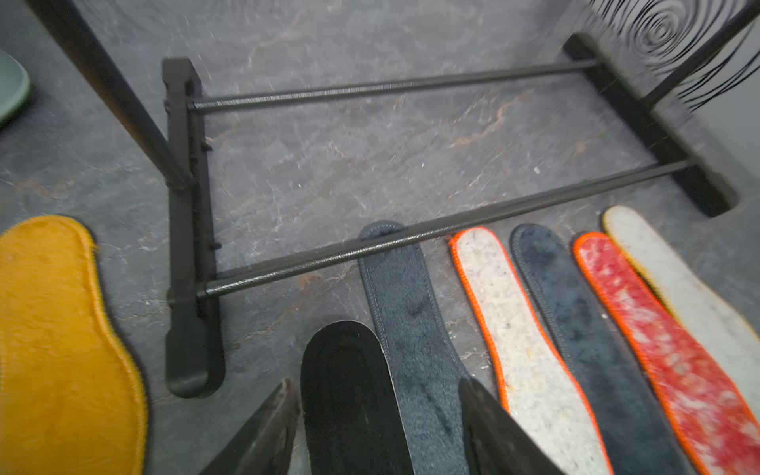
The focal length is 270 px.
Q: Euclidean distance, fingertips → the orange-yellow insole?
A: The orange-yellow insole is 22.2cm away.
